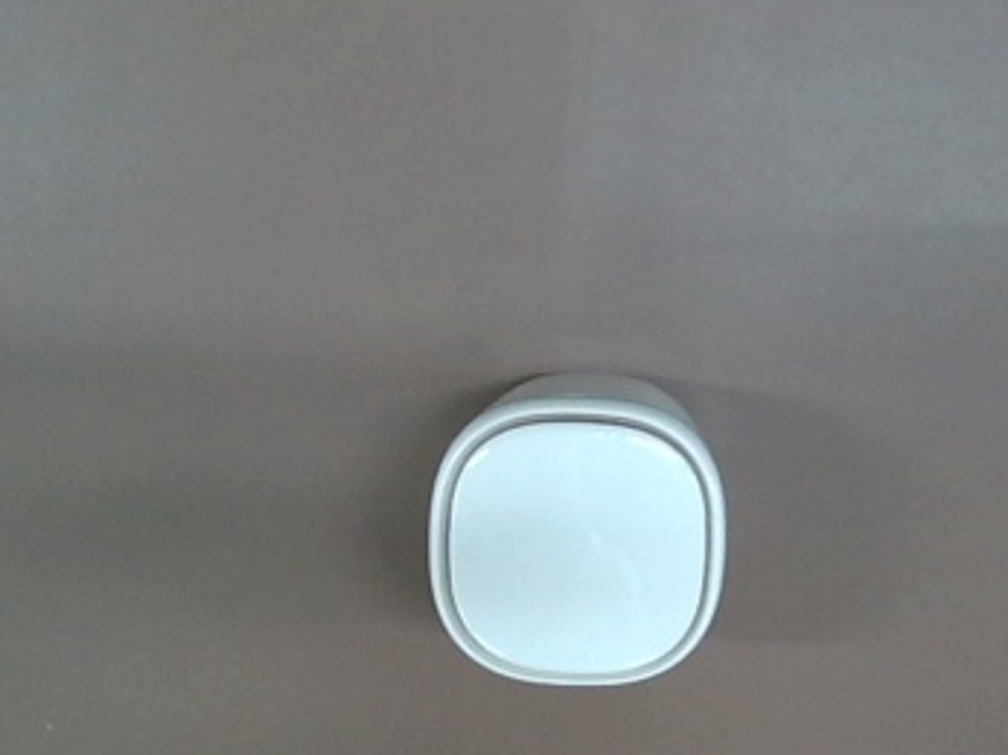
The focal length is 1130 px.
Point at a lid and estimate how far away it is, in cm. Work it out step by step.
Location: (581, 546)
Opposite edges: (447, 550), (715, 550)
Size in the image = 715 - 447 = 268 px
Actual size ~ 12.0 cm
Distance from the camera = focal length * actual size / size in the image = 1130 * 12.0 / 268 = 50.6 cm
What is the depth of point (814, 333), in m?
0.623
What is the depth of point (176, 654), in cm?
64.7
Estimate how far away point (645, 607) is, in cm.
50.5
